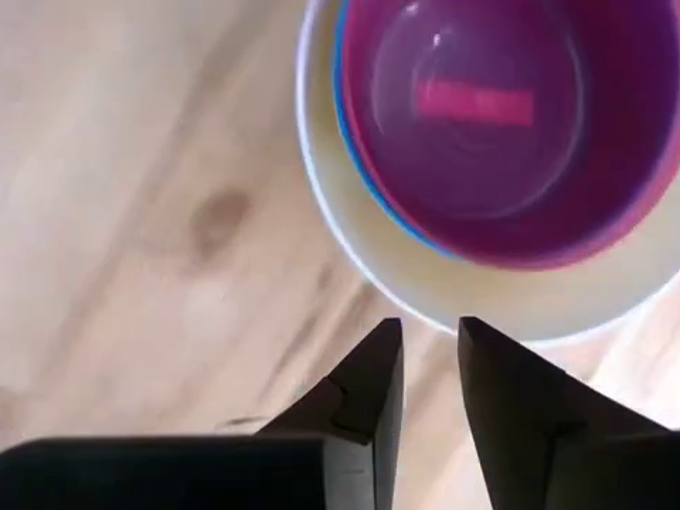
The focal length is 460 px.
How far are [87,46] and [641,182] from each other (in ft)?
0.663

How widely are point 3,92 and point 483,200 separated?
180 mm

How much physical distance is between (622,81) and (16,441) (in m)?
0.272

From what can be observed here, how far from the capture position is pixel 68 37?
0.172 metres

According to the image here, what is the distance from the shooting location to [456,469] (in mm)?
220

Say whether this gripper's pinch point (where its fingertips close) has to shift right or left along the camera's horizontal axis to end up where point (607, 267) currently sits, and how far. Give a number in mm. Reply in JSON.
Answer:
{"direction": "right", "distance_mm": 79}

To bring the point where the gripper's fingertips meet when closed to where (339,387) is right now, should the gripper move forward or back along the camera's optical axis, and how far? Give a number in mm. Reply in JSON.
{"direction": "back", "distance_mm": 37}

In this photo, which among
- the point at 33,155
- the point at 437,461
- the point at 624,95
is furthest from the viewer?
the point at 437,461

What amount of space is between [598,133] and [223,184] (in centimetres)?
14.8

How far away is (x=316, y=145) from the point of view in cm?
12.5

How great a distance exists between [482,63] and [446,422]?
6.34 inches

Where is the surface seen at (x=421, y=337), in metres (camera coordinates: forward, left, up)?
(0.206, -0.037, -0.038)

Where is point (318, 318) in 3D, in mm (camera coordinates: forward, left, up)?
(200, 9, -27)

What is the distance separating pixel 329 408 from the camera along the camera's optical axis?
64 millimetres

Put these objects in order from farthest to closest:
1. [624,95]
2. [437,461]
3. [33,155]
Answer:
[437,461] > [33,155] > [624,95]

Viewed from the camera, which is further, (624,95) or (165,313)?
(165,313)

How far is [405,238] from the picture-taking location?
143 mm

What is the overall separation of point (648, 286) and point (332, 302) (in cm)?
12.3

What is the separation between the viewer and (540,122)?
0.178 meters

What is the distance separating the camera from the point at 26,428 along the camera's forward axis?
7.68 inches

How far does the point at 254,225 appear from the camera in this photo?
0.624 feet

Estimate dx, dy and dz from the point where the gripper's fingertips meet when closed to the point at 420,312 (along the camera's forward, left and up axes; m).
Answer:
(0.033, -0.003, 0.001)

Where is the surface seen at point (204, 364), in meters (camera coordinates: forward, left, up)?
(0.198, 0.056, -0.046)

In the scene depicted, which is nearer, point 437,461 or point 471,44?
point 471,44

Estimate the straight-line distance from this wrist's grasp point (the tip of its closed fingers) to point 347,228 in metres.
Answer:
0.040

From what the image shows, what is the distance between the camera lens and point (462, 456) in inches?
8.63
